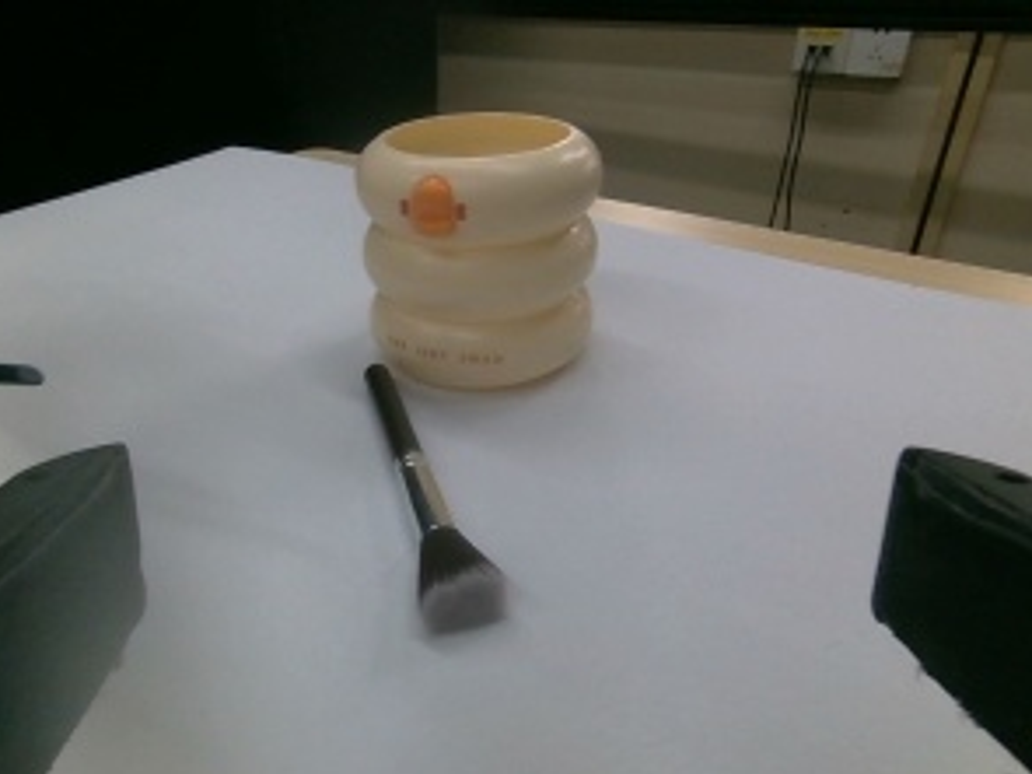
Q1. Determine the physical width of the cup. Reply in plain English.
A1. The real width of the cup is roughly 9.5 cm.

Q2. what depth is the cup at
Reply in plain English.
A2. The depth of the cup is 29.3 cm.

